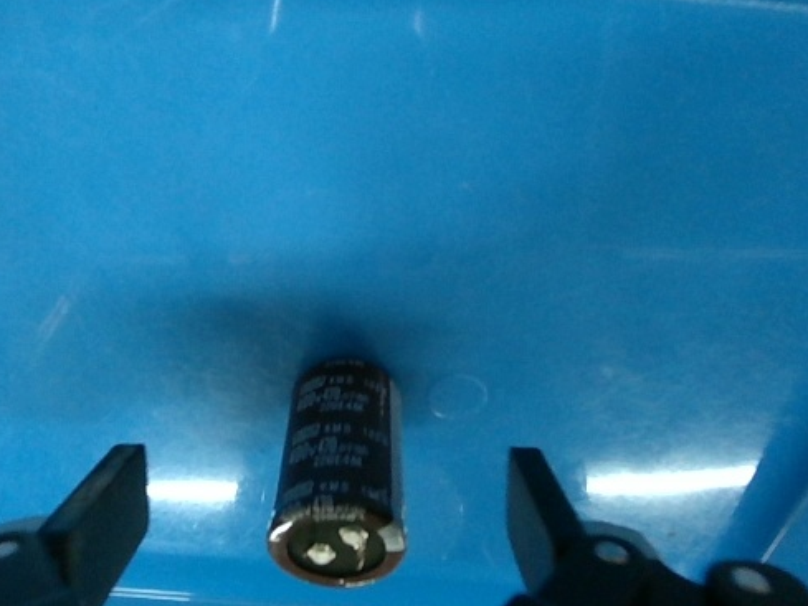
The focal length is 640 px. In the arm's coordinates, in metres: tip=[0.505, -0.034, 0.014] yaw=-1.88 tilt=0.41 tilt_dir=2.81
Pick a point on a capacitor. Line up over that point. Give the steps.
Capacitor: at (337, 474)
Spot straight below the gripper: (326, 485)
Offset right in the picture ~ 0.004 m
Offset up in the picture ~ 0.023 m
Picture right, in the arm's axes = (cos(yaw), sin(yaw)) = (cos(-1.88), sin(-1.88)) = (-0.304, -0.953)
Picture up, in the arm's axes = (-sin(yaw), cos(yaw)) = (0.953, -0.304)
Move = offset right * picture right + offset up * picture up = 0.004 * (-0.304, -0.953) + 0.023 * (0.953, -0.304) = (0.021, -0.011) m
New position = tip + move = (0.505, -0.034) + (0.021, -0.011) = (0.526, -0.045) m
Length of the move = sqrt(0.021**2 + (-0.011)**2) = 0.024 m
Lined up already (within 0.02 m)? 0.024 >= 0.02, so no
